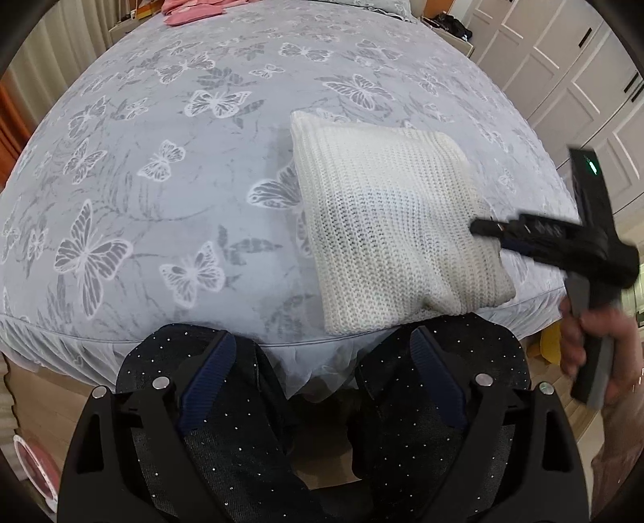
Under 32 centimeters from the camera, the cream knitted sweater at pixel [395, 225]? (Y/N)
Y.
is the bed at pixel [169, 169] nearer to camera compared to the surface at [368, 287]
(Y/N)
N.
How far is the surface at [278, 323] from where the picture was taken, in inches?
9.2 inches.
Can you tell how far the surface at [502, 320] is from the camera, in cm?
30.0 centimeters.
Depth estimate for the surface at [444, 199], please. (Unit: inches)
9.4 inches.
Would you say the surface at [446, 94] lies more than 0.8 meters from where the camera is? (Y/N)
N.
